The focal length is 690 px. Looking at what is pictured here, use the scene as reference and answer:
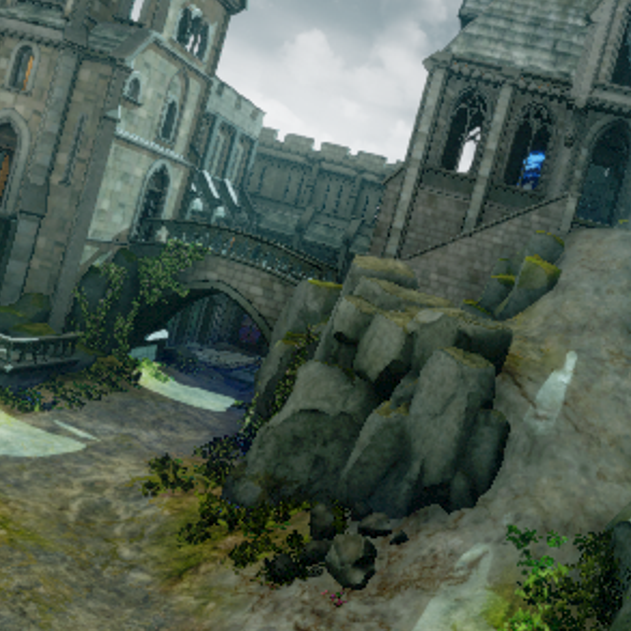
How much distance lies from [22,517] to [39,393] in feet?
31.7

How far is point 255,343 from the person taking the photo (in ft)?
178

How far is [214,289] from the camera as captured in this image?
107 ft

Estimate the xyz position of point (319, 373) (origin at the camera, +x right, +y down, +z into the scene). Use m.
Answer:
(0.27, 1.73, 21.33)

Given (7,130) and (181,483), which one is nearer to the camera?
(181,483)

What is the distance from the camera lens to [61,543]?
1752cm

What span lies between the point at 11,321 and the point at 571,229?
2319 centimetres

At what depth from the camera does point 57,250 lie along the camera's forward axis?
31.1 m

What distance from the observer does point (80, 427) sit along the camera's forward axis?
1009 inches

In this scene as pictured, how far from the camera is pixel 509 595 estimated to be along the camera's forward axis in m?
14.2

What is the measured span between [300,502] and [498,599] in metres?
6.88

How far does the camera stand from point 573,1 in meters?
32.3

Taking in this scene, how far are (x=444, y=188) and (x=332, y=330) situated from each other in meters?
13.6

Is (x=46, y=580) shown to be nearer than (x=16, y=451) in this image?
Yes

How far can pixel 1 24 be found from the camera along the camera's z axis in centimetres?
3075

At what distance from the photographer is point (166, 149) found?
34643 mm

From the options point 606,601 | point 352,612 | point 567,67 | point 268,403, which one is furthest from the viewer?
point 567,67

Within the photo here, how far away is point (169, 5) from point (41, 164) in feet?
29.0

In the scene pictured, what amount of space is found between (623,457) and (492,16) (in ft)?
79.4

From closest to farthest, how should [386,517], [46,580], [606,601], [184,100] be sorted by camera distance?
1. [606,601]
2. [46,580]
3. [386,517]
4. [184,100]

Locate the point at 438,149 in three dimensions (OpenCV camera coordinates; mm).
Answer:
(6080, -8113, 32650)

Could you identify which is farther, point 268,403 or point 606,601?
point 268,403

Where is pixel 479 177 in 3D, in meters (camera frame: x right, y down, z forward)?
(7.85, -6.57, 31.59)
